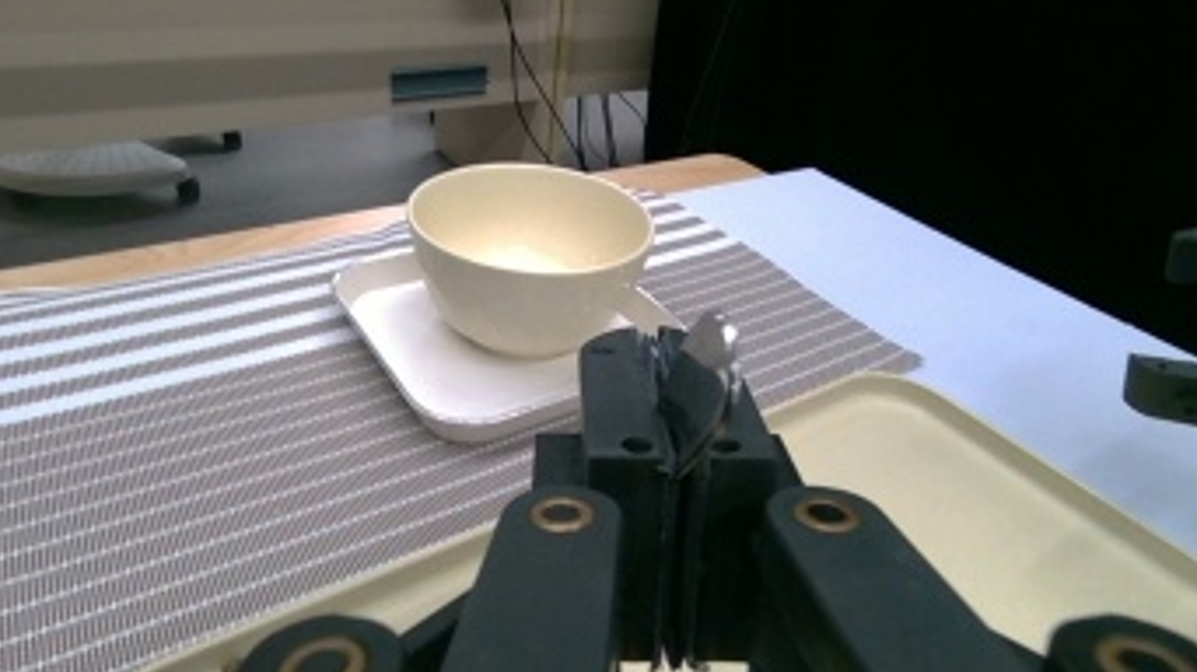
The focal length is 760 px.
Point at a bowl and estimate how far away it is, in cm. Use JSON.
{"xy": [530, 236], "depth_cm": 42.4}
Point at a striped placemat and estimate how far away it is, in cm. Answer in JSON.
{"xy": [187, 463], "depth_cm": 30.5}
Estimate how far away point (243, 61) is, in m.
1.313
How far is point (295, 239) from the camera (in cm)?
50.9
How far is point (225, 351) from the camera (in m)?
0.368
